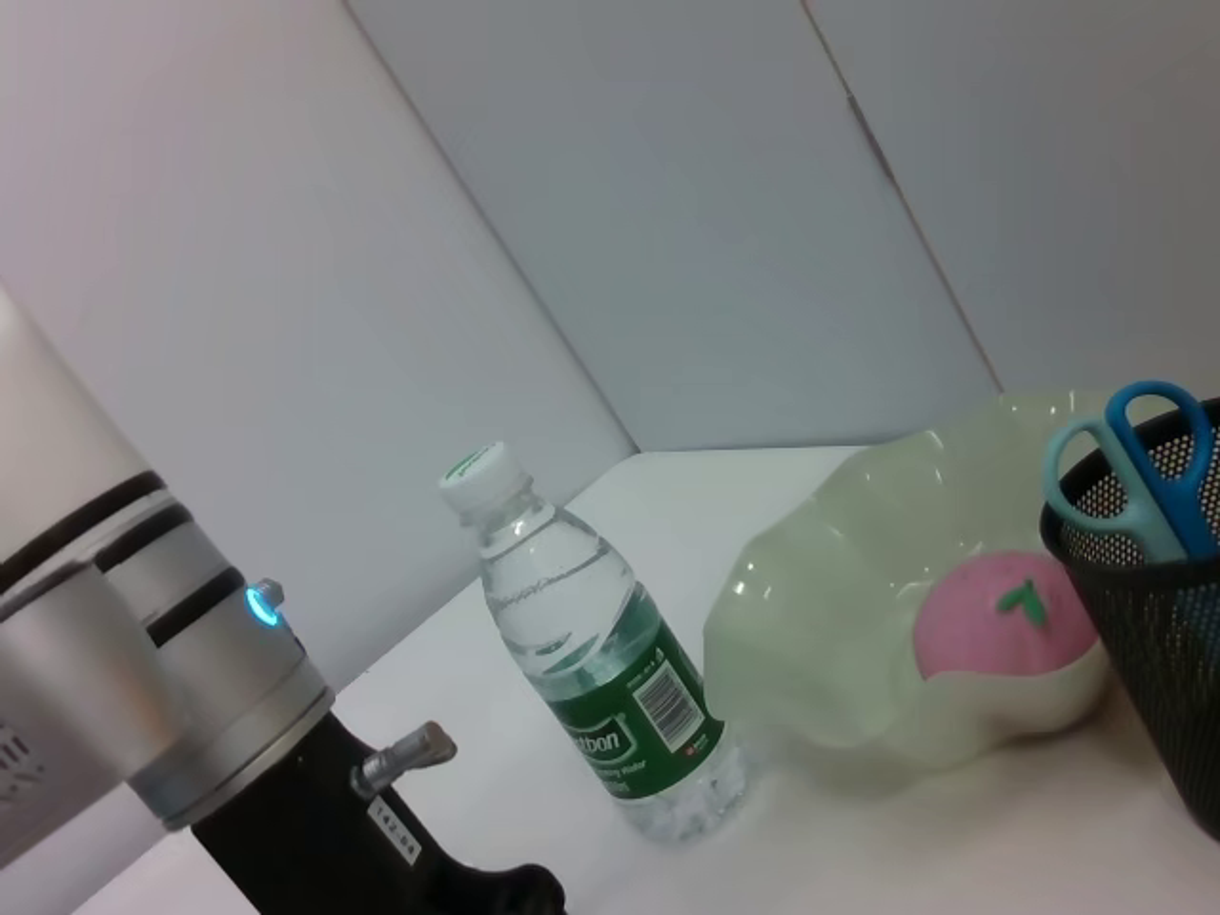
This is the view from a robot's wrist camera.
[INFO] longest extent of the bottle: 18.1 centimeters
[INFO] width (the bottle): 5.9 centimeters
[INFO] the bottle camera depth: 44.4 centimeters
